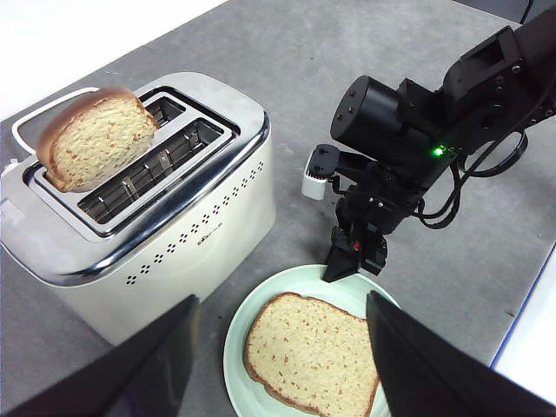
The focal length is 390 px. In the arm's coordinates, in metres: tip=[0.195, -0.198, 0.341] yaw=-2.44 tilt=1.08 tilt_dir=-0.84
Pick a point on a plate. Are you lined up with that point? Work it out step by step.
Plate: pixel (230, 356)
Going straight down, the gripper lands: below the picture
Error right in the picture ~ -0.077 m
Error up in the picture ~ 0.103 m
Picture right, in the arm's axes = (cos(yaw), sin(yaw)) = (cos(-2.44), sin(-2.44)) = (-0.764, -0.645)
Picture up, in the arm's axes = (-sin(yaw), cos(yaw)) = (0.645, -0.764)
Move = error right * picture right + error up * picture up = -0.077 * (-0.764, -0.645) + 0.103 * (0.645, -0.764) = (0.125, -0.029) m
New position = tip + move = (0.195, -0.198) + (0.125, -0.029) = (0.320, -0.227) m
Length of the move = sqrt(0.125**2 + (-0.029)**2) = 0.128 m
Lined up (within 0.02 m)? 0.128 >= 0.02, so no
